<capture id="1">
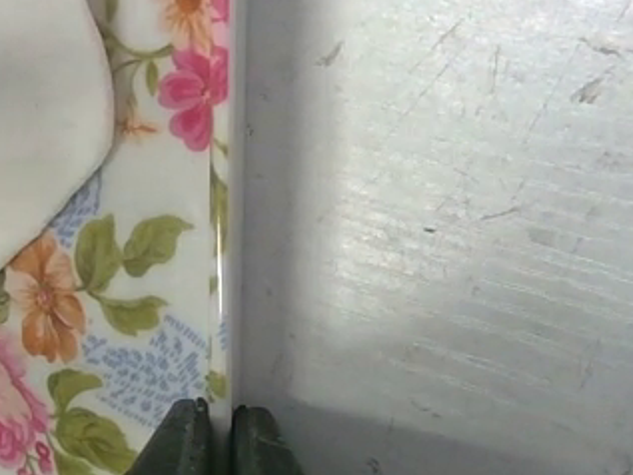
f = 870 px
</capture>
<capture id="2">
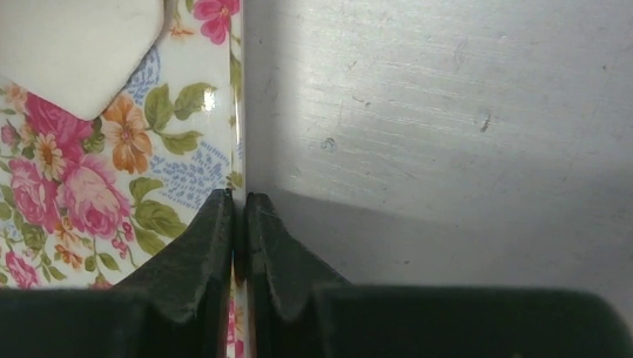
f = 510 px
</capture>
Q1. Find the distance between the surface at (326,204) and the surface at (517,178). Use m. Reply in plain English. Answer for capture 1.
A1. The Euclidean distance from the surface at (326,204) to the surface at (517,178) measures 0.029m.

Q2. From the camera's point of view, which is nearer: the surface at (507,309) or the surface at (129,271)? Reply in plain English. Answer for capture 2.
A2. Comparing how far the surface at (507,309) and the surface at (129,271) are from the camera, the nearer is the surface at (507,309).

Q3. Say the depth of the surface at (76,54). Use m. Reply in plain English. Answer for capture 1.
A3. Looking through the camera, the surface at (76,54) is about 0.145m away.

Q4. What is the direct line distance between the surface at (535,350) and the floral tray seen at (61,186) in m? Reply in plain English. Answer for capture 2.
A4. The surface at (535,350) and the floral tray seen at (61,186) sit about 0.176m from each other.

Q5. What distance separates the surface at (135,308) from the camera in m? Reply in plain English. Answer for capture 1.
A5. From the lens, the surface at (135,308) is about 0.152m away.

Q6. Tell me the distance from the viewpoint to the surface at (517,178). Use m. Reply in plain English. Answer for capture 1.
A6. Looking through the camera, the surface at (517,178) is about 0.120m away.

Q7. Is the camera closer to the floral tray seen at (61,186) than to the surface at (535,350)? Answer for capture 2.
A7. No

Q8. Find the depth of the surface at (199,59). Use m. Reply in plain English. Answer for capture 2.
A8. The camera is separated from the surface at (199,59) by 0.139m.

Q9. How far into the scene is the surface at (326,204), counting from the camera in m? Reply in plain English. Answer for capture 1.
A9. The z-distance from the camera to the surface at (326,204) is 0.135m.

